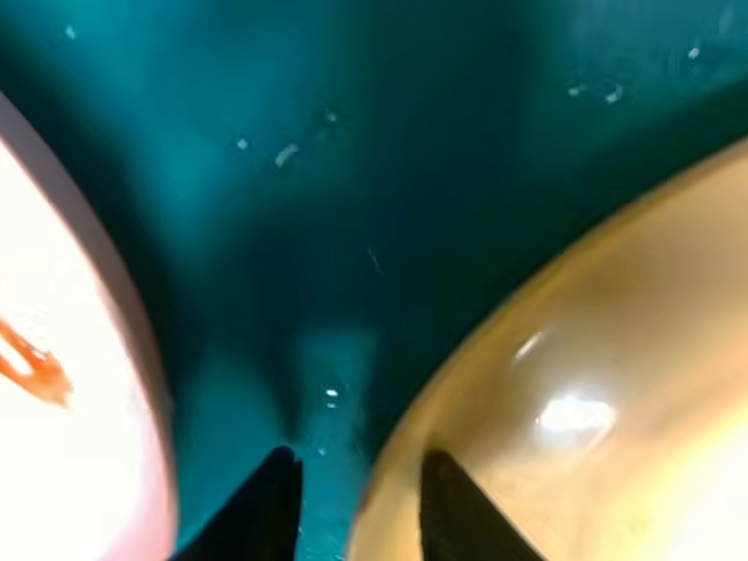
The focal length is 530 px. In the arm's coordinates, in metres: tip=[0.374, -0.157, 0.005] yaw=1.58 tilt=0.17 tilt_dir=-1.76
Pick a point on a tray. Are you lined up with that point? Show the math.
Tray: pixel (328, 191)
Going straight down, the gripper lands at: (360, 454)
Gap right in the image: about -0.006 m
Gap up in the image: about 0.051 m
Image right, in the arm's axes = (cos(yaw), sin(yaw)) = (cos(1.58), sin(1.58)) = (-0.009, 1.000)
Image up, in the arm's axes = (-sin(yaw), cos(yaw)) = (-1.000, -0.009)
Move = gap right * image right + gap up * image up = -0.006 * (-0.009, 1.000) + 0.051 * (-1.000, -0.009) = (-0.051, -0.006) m
Target = tip + move = (0.374, -0.157) + (-0.051, -0.006) = (0.323, -0.163) m
Length of the move = sqrt((-0.051)^2 + (-0.006)^2) = 0.051 m
Lined up (within 0.02 m)? 0.051 >= 0.02, so no
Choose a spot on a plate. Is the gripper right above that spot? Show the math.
Plate: pixel (681, 368)
Going straight down, the gripper lands at: (360, 454)
Gap right in the image: about 0.050 m
Gap up in the image: about 0.027 m
Image right, in the arm's axes = (cos(yaw), sin(yaw)) = (cos(1.58), sin(1.58)) = (-0.009, 1.000)
Image up, in the arm's axes = (-sin(yaw), cos(yaw)) = (-1.000, -0.009)
Move = gap right * image right + gap up * image up = 0.050 * (-0.009, 1.000) + 0.027 * (-1.000, -0.009) = (-0.027, 0.050) m
Target = tip + move = (0.374, -0.157) + (-0.027, 0.050) = (0.347, -0.107) m
Length of the move = sqrt((-0.027)^2 + 0.050^2) = 0.057 m
Lined up (within 0.02 m)? 0.057 >= 0.02, so no
